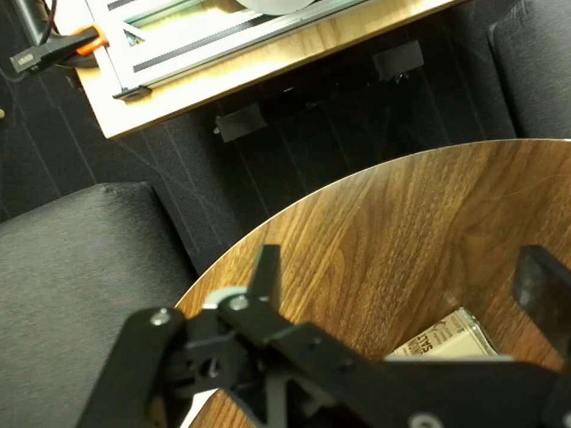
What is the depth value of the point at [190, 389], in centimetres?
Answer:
11.6
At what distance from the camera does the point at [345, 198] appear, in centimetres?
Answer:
36.5
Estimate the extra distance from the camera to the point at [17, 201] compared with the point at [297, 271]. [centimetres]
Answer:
115.5
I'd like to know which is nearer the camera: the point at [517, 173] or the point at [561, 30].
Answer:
point at [517, 173]
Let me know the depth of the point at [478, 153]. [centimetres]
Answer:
34.8
